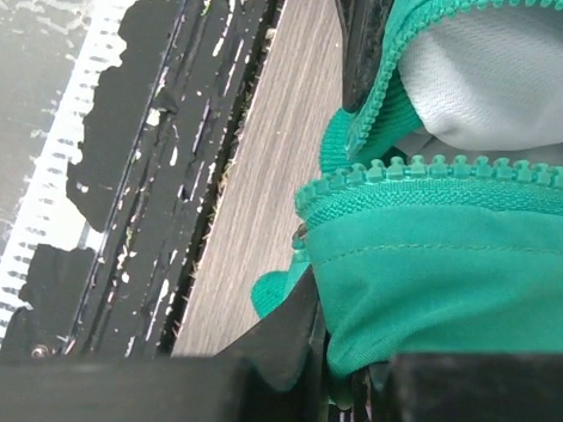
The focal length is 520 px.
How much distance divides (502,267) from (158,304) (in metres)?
0.30

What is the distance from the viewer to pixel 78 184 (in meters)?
0.38

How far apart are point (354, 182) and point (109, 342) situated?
1.018 ft

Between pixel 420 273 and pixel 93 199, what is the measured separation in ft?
1.09

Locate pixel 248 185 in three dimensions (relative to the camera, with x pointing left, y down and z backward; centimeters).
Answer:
(2.1, -1.7, -35.7)

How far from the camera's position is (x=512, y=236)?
3.06 inches

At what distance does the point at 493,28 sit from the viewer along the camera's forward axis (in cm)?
12.7

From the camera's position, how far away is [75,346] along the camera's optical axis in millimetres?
357

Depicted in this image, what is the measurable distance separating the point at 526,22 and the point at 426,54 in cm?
2.6

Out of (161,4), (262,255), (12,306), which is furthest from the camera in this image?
(161,4)

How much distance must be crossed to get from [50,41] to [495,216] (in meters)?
0.41

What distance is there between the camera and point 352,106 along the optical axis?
0.16 m

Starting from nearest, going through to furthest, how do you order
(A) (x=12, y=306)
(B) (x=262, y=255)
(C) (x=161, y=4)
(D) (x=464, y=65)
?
(D) (x=464, y=65) < (B) (x=262, y=255) < (A) (x=12, y=306) < (C) (x=161, y=4)

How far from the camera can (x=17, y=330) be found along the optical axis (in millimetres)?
365

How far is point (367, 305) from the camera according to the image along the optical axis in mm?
79

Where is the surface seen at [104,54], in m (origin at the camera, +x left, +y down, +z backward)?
(0.128, -0.115, -0.396)

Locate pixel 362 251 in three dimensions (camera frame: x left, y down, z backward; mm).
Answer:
(-13, 6, -80)

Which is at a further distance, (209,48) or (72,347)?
(209,48)

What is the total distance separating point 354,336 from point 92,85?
35.8 cm

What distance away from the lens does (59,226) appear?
376 mm

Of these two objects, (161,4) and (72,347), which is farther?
(161,4)

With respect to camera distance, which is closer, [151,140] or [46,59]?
[151,140]

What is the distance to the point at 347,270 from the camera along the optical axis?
82mm
